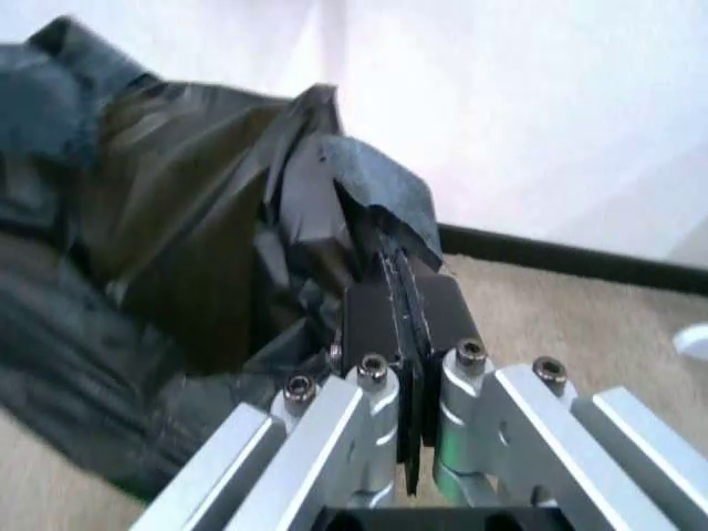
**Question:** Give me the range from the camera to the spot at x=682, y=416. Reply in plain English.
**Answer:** Estimated at 0.568 m.

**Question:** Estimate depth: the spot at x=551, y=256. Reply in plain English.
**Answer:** Roughly 0.721 m from the viewpoint.

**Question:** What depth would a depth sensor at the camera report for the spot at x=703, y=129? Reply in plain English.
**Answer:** Depth: 0.573 m.

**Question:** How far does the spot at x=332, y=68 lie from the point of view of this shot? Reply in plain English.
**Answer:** Roughly 0.591 m from the viewpoint.

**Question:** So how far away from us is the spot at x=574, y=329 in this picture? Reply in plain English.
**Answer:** The spot at x=574, y=329 sits about 0.656 m away.

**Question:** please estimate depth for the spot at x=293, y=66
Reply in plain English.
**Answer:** The spot at x=293, y=66 sits about 0.597 m away.

